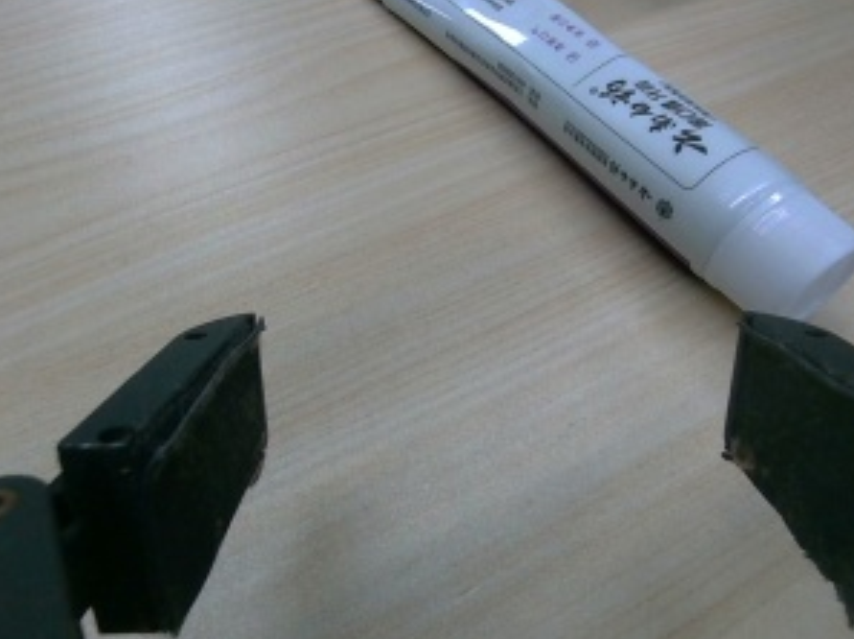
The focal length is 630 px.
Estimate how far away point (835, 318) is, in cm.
15.0
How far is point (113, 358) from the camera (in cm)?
14.0
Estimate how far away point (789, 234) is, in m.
0.131
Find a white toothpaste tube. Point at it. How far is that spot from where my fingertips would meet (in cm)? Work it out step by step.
Where the fingertips would meet: pixel (501, 344), depth ≈ 11.4 cm
White toothpaste tube: pixel (717, 200), depth ≈ 13.8 cm
Forward = object depth - fingertip depth = 13.8 - 11.4 = 2.4 cm
Right of the fingertips ≈ 5.0 cm
Down from the fingertips ≈ -3.0 cm
Straight-line distance = √(forward² + right² + down²) = √(2.4² + 5.0² + (-3.0)²) = 6.3 cm
